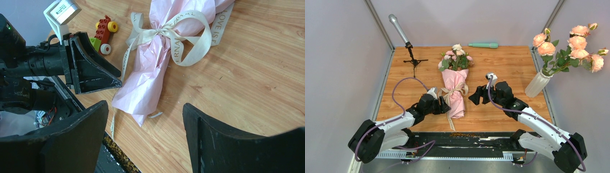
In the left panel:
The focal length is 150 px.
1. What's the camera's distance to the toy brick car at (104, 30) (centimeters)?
40.6 centimeters
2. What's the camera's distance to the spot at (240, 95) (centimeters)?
25.8 centimeters
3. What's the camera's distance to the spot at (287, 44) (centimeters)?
24.2 centimeters
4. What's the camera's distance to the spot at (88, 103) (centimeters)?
41.9 centimeters
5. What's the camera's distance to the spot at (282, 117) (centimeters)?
22.7 centimeters
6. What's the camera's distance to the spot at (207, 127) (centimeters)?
8.4 centimeters
